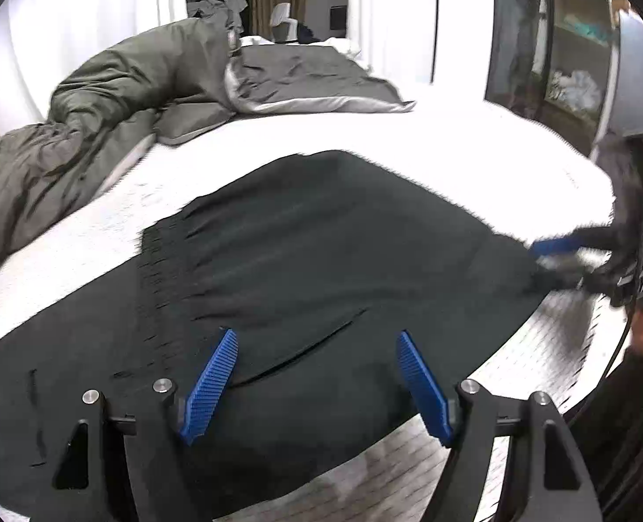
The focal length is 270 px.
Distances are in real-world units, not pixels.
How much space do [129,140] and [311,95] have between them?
1.528 feet

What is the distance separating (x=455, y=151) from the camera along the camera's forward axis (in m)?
0.48

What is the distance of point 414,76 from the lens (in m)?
2.04

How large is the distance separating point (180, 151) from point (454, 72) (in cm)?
244.2

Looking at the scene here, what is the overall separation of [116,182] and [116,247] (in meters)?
0.26

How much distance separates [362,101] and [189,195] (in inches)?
19.57

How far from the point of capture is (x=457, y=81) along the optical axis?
182.0 cm

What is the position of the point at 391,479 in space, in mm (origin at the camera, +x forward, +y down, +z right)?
(119, 129, 43)

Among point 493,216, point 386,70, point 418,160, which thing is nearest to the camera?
point 493,216

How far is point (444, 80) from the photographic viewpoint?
1.90 m

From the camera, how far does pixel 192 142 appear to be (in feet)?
1.76

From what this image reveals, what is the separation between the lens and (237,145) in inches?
19.63

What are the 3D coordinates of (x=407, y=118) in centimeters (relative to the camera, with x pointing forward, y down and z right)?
(62.0, -37.5, 22.7)

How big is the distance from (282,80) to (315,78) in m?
0.11

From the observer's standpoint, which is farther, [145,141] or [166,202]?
[145,141]

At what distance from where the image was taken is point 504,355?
0.581 feet

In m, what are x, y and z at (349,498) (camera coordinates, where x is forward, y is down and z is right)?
(0.111, 0.135, 0.017)

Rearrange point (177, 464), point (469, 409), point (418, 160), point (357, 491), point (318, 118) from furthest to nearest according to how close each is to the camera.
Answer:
1. point (318, 118)
2. point (418, 160)
3. point (357, 491)
4. point (469, 409)
5. point (177, 464)

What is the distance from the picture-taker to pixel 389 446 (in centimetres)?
13.4

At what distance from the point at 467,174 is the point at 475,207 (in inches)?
4.25

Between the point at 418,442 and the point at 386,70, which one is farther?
the point at 386,70

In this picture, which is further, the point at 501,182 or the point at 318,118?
the point at 318,118

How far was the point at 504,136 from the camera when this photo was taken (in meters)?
0.56
